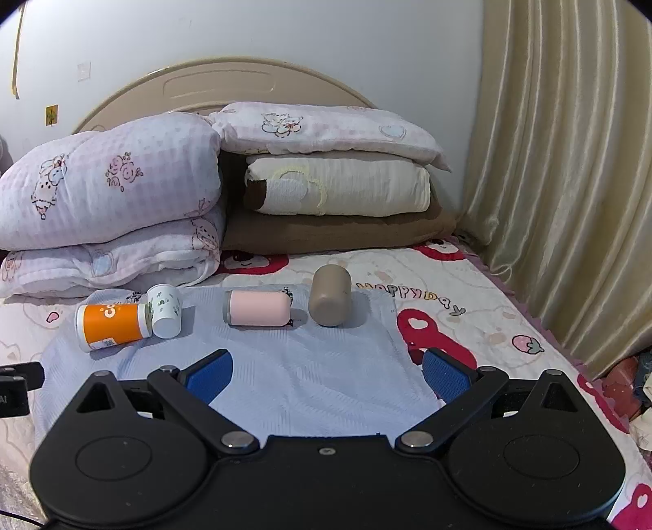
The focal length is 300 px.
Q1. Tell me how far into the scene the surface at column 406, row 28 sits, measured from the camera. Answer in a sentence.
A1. In camera coordinates, the surface at column 406, row 28 has a depth of 0.870 m.

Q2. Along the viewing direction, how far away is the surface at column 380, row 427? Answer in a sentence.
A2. In camera coordinates, the surface at column 380, row 427 has a depth of 0.374 m.

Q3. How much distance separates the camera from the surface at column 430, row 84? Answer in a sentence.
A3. The distance between the lens and the surface at column 430, row 84 is 1.026 m.

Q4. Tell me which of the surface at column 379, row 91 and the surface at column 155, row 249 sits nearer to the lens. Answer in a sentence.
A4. Looking at the surface at column 379, row 91 and the surface at column 155, row 249, what sits nearer the lens is the surface at column 155, row 249.

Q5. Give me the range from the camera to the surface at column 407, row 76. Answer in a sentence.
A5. In this image, the depth of the surface at column 407, row 76 is roughly 0.990 m.

